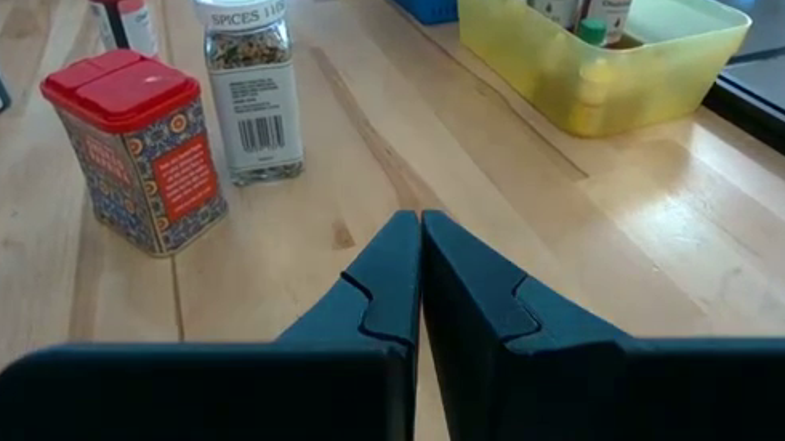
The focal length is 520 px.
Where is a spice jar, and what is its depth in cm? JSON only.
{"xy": [250, 72], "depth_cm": 25.7}
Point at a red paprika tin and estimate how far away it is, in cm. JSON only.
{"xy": [133, 153], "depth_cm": 21.9}
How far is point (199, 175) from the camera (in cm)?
25.0
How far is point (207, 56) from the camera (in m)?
0.25
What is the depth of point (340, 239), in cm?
26.6
